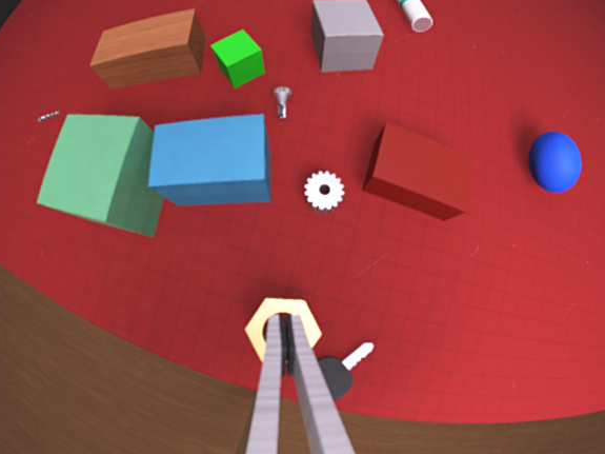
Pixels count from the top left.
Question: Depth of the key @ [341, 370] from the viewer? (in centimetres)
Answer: 15 centimetres.

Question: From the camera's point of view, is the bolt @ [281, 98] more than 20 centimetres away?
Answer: No.

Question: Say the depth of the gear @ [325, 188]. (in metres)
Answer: 0.16 metres.

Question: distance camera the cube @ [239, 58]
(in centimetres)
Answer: 16 centimetres.

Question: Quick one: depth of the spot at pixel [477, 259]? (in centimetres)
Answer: 16 centimetres.

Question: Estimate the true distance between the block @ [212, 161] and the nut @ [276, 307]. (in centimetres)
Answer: 8 centimetres.

